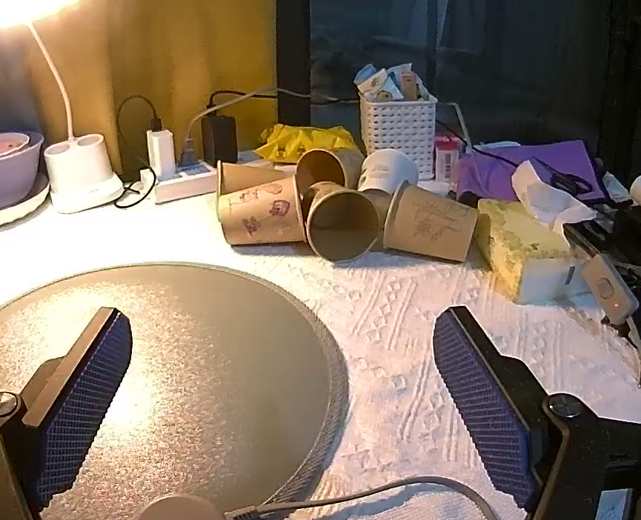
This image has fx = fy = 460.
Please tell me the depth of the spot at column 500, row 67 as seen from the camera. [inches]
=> 35.5 inches.
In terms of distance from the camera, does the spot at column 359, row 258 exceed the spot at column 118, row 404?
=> Yes
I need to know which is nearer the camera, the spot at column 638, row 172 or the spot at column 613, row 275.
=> The nearer one is the spot at column 613, row 275.
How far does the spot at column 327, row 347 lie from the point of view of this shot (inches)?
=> I'd estimate 13.3 inches.
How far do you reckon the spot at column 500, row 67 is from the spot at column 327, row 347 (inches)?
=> Roughly 33.2 inches in a straight line.
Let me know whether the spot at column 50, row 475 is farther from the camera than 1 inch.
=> Yes
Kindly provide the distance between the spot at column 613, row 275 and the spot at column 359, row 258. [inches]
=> Approximately 9.5 inches.
